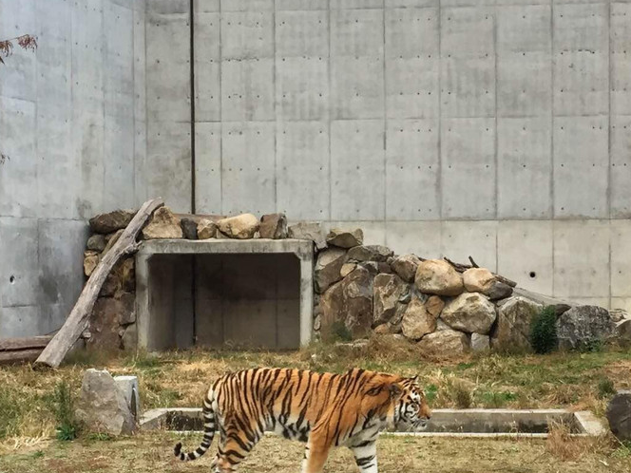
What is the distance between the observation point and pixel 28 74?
15205 mm

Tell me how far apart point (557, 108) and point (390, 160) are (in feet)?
10.5

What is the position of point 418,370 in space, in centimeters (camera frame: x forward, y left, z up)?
(1313, -144, -188)

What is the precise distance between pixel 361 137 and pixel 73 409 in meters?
9.69

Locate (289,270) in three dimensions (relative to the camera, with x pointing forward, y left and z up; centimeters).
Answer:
(1831, 51, -66)

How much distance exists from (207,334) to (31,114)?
5.50 meters

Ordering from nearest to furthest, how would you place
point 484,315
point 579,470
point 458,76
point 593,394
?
point 579,470
point 593,394
point 484,315
point 458,76

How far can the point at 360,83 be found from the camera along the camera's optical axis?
1787 cm

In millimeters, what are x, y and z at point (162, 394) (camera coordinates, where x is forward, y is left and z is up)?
(11244, 1837, -1895)

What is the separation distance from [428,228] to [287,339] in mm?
3425

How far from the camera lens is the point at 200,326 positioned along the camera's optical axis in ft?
60.1

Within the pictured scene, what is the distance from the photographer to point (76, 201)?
53.4 ft

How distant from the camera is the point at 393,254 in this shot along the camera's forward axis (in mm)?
16281

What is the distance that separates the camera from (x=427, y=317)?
50.5ft

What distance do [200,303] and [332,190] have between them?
3.41 meters

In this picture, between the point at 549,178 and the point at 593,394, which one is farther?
the point at 549,178

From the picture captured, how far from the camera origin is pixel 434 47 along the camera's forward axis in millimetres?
17704

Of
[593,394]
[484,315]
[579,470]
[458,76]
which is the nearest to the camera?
[579,470]

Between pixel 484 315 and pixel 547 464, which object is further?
pixel 484 315

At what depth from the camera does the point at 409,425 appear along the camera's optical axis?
6.44 metres

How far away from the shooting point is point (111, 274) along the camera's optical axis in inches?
632

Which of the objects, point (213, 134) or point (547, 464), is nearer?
point (547, 464)

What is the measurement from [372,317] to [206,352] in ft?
9.19
